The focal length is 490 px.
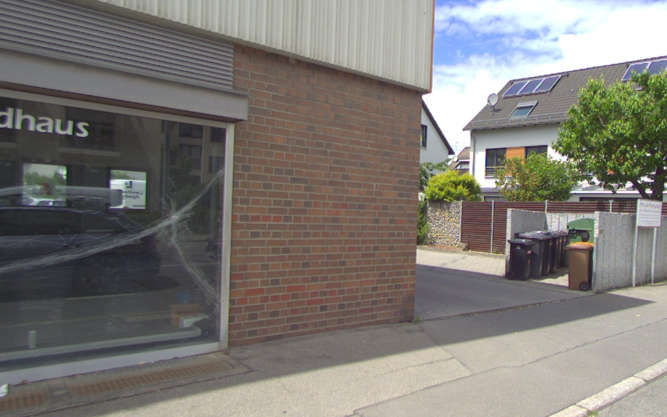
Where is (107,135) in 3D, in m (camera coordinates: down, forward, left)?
(-1.96, 14.39, 6.25)

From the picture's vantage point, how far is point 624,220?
1003 centimetres

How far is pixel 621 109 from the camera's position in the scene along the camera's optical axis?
1358 centimetres

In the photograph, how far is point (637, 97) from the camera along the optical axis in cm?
1297

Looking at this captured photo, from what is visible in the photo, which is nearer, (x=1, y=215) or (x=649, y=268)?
(x=649, y=268)

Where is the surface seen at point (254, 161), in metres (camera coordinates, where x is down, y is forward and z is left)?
(-0.47, 5.19, 0.80)

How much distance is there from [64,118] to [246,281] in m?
2.14

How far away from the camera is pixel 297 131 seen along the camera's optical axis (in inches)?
216

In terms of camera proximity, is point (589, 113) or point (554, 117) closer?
point (589, 113)

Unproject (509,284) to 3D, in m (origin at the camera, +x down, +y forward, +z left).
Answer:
(1.54, 9.97, -3.70)

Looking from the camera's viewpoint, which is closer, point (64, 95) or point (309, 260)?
point (64, 95)

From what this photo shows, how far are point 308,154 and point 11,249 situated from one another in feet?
36.1

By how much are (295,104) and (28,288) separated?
546cm

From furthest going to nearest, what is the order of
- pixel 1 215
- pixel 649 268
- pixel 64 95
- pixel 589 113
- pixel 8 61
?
1. pixel 589 113
2. pixel 1 215
3. pixel 649 268
4. pixel 64 95
5. pixel 8 61

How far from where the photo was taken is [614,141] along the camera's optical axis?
13422 millimetres

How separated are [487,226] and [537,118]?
12.5 metres

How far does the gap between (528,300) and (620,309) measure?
1491 millimetres

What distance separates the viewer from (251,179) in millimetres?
5202

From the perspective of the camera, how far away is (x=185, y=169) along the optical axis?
481cm

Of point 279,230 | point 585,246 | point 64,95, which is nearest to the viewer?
point 64,95

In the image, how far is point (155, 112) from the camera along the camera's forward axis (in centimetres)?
467

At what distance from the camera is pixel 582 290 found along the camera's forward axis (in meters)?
9.30

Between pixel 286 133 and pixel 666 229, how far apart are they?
416 inches
